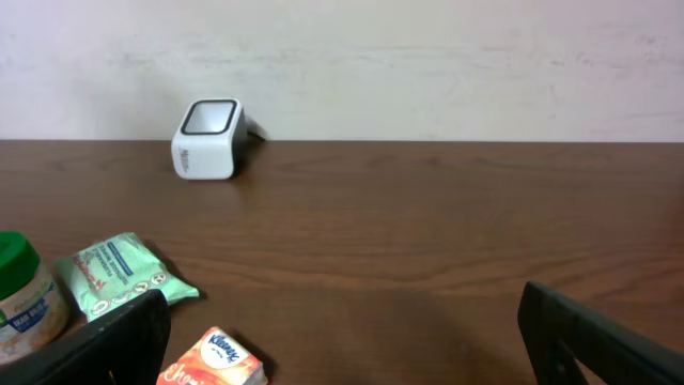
Measured at the fingertips, my distance to the teal packet is 29.5 cm.
Compared with the fingertips, the green cap sits off to the side by 23.4 cm to the left.
In the pointing direction, the distance still to close between the jaws and the green cap is 13.4 cm.
